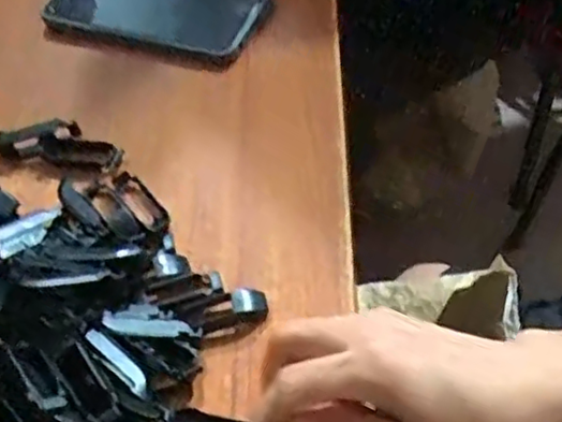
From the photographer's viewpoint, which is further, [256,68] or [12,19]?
[12,19]

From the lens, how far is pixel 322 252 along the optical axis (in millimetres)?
395

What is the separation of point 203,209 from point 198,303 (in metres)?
0.07

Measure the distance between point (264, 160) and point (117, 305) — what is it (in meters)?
0.13

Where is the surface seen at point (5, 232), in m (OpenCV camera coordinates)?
(-0.156, 0.012, 0.419)

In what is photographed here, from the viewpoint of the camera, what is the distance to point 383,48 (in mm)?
937

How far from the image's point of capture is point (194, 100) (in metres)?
0.49

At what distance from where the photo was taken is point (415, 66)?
944 mm

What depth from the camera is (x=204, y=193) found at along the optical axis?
17.32 inches

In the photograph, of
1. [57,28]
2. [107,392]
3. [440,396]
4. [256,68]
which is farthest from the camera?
[57,28]

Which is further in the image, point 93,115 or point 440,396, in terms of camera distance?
point 93,115

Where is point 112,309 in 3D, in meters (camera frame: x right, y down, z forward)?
(-0.085, 0.050, 0.367)

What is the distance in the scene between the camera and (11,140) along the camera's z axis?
483 millimetres

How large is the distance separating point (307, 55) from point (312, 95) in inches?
1.48

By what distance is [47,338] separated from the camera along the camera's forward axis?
34.3 cm

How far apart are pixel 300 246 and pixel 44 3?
1.018 ft

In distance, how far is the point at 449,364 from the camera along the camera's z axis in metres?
0.28

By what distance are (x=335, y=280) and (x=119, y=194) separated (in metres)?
0.15

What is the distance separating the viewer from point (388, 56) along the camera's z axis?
0.94 meters

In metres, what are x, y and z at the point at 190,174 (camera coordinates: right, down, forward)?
(-0.056, -0.023, 0.450)

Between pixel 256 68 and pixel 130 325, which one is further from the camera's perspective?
pixel 256 68

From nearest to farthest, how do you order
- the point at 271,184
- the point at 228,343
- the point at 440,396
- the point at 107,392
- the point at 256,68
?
1. the point at 440,396
2. the point at 107,392
3. the point at 228,343
4. the point at 271,184
5. the point at 256,68
